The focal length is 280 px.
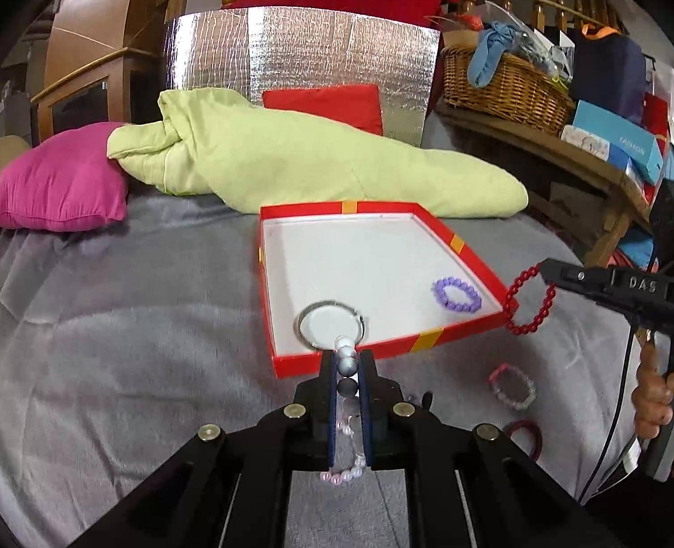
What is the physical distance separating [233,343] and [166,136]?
1.225 ft

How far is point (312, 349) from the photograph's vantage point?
231mm

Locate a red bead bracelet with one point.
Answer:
(513, 293)

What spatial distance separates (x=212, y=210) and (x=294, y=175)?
157mm

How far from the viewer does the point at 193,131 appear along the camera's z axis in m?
0.350

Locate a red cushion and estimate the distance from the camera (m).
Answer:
(325, 106), 0.810 m

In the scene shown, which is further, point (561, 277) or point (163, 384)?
point (163, 384)

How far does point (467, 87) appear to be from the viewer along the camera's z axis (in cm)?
63.2

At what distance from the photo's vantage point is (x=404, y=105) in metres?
0.886

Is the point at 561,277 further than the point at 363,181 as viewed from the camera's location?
No

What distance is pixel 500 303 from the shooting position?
0.284m

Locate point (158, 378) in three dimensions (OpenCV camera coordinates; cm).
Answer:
(-15.5, 8.8, 18.8)

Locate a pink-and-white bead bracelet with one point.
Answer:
(513, 387)

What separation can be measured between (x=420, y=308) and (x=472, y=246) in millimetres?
210

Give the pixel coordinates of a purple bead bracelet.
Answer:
(457, 296)

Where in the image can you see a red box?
[268,293]

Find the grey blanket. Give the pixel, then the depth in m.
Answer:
[120,338], 0.211 m

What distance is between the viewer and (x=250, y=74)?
0.733m

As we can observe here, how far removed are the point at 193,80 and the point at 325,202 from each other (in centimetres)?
80.0

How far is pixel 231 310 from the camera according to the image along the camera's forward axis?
0.264 meters

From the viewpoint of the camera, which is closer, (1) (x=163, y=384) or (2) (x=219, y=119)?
(1) (x=163, y=384)

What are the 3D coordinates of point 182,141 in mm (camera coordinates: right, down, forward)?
(-259, -224, 365)

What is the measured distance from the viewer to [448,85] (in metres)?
0.713
